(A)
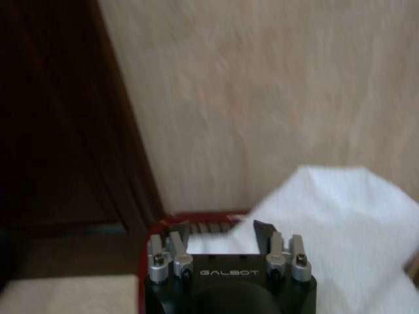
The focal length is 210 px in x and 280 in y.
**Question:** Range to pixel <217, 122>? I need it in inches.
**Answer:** 11.3

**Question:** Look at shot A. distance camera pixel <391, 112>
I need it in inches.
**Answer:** 10.5

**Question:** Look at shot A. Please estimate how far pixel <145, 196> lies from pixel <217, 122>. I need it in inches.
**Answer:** 6.4

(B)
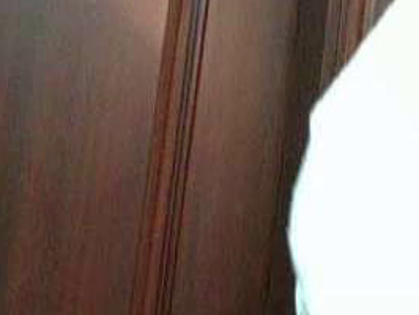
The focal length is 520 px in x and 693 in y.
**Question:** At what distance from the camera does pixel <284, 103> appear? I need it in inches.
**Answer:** 25.3

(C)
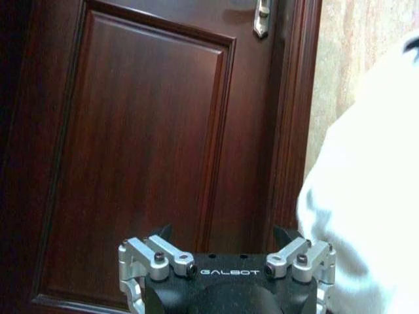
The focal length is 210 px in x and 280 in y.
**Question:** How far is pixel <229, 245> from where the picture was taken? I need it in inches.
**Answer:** 23.2

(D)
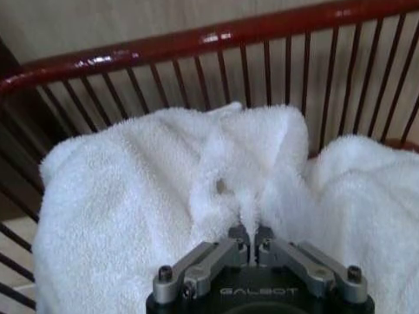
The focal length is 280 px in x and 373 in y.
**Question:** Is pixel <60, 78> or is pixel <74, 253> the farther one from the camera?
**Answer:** pixel <60, 78>

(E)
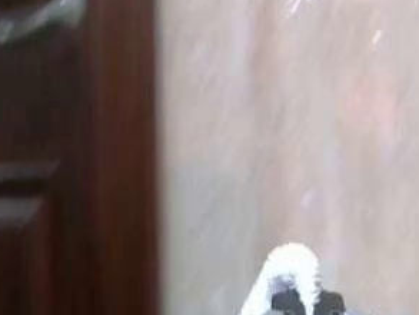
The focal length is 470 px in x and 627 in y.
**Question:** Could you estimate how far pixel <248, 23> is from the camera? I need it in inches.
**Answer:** 16.1

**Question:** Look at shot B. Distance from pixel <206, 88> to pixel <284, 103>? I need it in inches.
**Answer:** 3.7

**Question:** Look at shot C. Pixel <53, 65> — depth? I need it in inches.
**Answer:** 22.1

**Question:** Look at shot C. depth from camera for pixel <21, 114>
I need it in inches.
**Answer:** 21.6

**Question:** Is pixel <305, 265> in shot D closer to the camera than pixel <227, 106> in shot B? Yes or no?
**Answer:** yes

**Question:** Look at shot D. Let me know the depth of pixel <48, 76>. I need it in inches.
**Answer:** 9.0

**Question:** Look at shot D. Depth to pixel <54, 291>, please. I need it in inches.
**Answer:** 7.7

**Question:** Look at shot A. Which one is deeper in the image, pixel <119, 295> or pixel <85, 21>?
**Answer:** pixel <119, 295>

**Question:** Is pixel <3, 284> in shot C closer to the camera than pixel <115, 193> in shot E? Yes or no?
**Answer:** no

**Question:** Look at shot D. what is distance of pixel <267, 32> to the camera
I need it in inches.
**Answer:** 8.1

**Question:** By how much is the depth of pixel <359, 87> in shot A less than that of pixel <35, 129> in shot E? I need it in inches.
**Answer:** 12.3

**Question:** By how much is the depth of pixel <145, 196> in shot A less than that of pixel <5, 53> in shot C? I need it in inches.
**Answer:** 6.0

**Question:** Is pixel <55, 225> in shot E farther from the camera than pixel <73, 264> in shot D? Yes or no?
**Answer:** yes

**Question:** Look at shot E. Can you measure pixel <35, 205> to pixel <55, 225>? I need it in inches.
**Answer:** 1.3

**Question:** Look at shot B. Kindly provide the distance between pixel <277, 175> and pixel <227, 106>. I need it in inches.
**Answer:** 3.4

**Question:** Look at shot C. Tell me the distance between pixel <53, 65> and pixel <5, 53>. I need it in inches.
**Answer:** 3.6

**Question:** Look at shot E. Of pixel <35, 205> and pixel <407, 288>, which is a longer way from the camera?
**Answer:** pixel <35, 205>

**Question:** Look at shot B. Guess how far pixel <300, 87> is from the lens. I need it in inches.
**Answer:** 24.0

